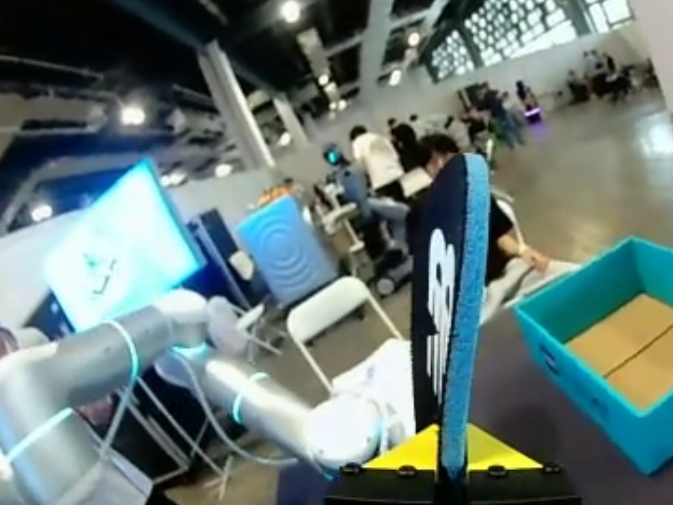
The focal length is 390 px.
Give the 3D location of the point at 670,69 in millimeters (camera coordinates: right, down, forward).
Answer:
(4512, -2891, 3700)

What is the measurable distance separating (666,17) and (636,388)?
5.972 m

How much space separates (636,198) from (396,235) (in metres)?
2.294

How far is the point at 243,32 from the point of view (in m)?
6.191

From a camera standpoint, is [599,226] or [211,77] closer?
[599,226]

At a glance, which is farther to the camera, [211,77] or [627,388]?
[211,77]

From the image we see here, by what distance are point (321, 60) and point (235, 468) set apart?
708.3cm

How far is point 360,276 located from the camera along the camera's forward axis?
435.2 centimetres

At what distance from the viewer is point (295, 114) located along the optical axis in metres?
7.426

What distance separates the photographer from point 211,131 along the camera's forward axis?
7162 mm

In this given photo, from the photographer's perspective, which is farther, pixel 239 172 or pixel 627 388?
pixel 239 172

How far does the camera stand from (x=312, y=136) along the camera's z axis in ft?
24.456

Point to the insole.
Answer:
[450,291]

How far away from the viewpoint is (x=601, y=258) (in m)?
0.624

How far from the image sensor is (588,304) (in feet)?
2.118

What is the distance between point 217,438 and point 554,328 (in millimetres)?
3000

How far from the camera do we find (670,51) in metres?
3.527

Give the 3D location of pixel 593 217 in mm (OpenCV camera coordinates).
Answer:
(2163, -346, 2825)
